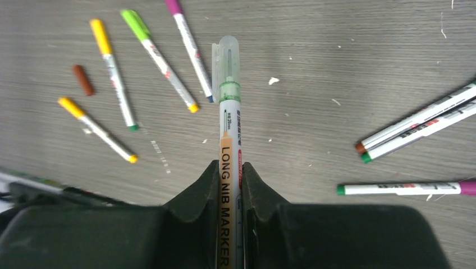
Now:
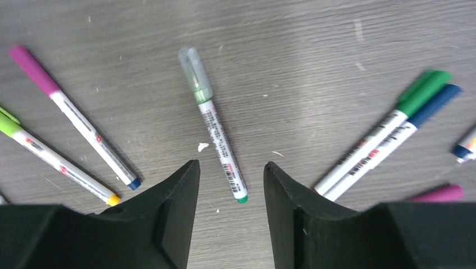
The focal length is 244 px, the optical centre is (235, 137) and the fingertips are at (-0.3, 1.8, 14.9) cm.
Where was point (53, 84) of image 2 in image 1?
[177, 8]
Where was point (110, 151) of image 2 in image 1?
[203, 67]
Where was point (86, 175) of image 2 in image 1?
[181, 84]
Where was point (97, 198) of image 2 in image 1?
[183, 103]
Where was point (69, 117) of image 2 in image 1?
[182, 34]
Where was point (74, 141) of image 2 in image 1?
[180, 55]
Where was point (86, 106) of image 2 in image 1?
[195, 29]
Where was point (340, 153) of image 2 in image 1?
[397, 116]
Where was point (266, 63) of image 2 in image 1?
[349, 17]
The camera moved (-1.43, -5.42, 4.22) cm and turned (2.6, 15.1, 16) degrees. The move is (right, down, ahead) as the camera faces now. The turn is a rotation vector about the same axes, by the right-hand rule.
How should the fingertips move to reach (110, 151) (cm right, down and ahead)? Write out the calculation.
Same point in image 1: (203, 67)
Lens distortion: small
Corrected for the turn = (203, 67) rotated by (-2.6, -15.1, -16) degrees = (117, 95)
Disparity in y = 95 − 151 = -56 px
Pixels from centre = 95 − 137 = -42 px
Depth = (focal length × move down − pixels from centre × move ahead) / disparity = (244 × (-5.42) − (-42) × 4.22) / (-56) = (-1322.48 − (-177.24)) / (-56) = -1145.24 / (-56) = 20.5 cm
Right of the camera = (x − centre x) × depth / focal length = (110 − 235) × 20.5 / 244 = -10.5 cm
Down from the camera = (y − centre y) × depth / focal length = (151 − 137) × 20.5 / 244 = 1.2 cm
Offset = (right, down, depth) − fingertips = (-10.5, 1.2, 20.5) − (-0.3, 1.8, 14.9) = (-10.2, -0.6, 5.6) cm
Between the fingers? no
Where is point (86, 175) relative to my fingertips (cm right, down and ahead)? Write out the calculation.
Same point in image 1: (181, 84)
Lens distortion: small
Corrected for the turn = (181, 84) rotated by (-2.6, -15.1, -16) degrees = (96, 118)
Disparity in y = 118 − 175 = -57 px
Pixels from centre = 118 − 137 = -19 px
Depth = (focal length × move down − pixels from centre × move ahead) / disparity = (244 × (-5.42) − (-19) × 4.22) / (-57) = (-1322.48 − (-80.18)) / (-57) = -1242.3 / (-57) = 21.8 cm
Right of the camera ≈ -13.5 cm
Down from the camera ≈ 3.4 cm
Offset = (right, down, depth) − fingertips = (-13.5, 3.4, 21.8) − (-0.3, 1.8, 14.9) = (-13.2, 1.6, 6.9) cm
Between the fingers? no
